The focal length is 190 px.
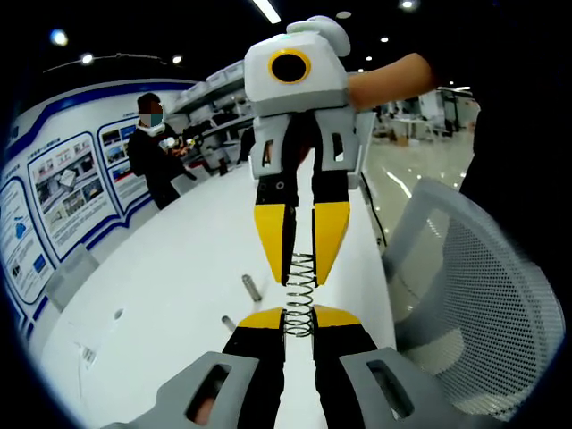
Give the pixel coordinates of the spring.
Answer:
(302, 287)

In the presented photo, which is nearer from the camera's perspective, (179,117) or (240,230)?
(240,230)

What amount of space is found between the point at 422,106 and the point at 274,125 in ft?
19.376

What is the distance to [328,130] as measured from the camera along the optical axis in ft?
0.409

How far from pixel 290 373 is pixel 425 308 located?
0.204 m

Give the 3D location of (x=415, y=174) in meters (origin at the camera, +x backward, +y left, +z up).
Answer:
(-2.384, -1.876, 0.677)

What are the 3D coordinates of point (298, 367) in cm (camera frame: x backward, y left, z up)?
(-18.5, -0.8, -18.8)

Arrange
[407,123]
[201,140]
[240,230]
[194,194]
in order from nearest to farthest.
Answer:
[240,230], [194,194], [201,140], [407,123]

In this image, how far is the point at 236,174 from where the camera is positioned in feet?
4.380

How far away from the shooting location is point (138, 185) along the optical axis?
1.761 metres

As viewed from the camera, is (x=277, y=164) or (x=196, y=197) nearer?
(x=277, y=164)

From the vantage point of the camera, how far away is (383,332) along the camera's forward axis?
0.199 m

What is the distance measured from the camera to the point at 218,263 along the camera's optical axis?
1.382ft

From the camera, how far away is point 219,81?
1858 mm

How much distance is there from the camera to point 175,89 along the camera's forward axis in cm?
215.4

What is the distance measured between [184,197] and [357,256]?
47.18 inches

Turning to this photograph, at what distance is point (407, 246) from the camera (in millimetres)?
271

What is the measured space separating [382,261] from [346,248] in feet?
0.265
